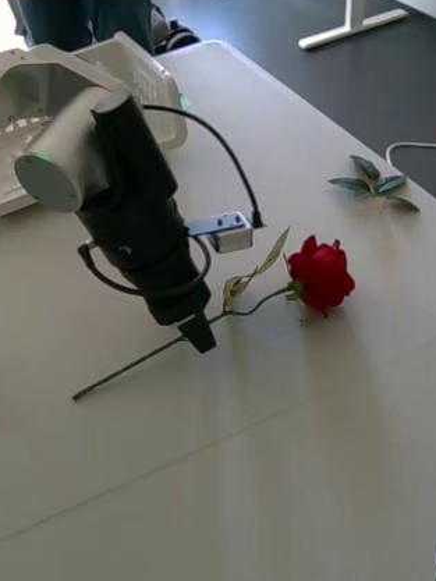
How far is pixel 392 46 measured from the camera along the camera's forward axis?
2680mm

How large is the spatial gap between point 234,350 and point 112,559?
0.246 metres

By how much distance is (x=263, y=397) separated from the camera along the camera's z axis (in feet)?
1.874

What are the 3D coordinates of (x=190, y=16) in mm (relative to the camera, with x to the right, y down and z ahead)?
(-171, -1679, 3309)

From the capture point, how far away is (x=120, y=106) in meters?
0.433

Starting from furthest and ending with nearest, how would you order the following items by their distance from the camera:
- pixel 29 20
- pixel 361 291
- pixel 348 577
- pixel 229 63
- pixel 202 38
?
pixel 202 38 > pixel 29 20 > pixel 229 63 > pixel 361 291 > pixel 348 577

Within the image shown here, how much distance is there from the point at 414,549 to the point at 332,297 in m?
0.253

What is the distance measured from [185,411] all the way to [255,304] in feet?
0.527

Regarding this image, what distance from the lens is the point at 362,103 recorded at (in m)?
2.370

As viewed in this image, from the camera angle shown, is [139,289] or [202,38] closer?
[139,289]

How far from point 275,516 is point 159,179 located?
31.4 cm

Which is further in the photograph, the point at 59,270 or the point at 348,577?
the point at 59,270

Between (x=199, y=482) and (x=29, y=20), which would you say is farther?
(x=29, y=20)

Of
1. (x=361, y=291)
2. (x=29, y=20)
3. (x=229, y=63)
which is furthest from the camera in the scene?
(x=29, y=20)

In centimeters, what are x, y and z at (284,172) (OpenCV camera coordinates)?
(10.0, -17.8, 83.0)

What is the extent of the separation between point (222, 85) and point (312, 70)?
70.10 inches

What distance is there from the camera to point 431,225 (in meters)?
0.720

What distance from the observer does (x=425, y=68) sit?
249.1 cm

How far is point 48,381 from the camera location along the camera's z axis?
2.014ft

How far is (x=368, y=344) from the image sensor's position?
60.2cm

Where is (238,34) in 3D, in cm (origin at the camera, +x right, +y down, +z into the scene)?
(11.4, -142.4, 302.5)

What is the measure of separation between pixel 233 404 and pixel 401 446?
0.164 metres

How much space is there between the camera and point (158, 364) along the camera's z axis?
61.3 centimetres
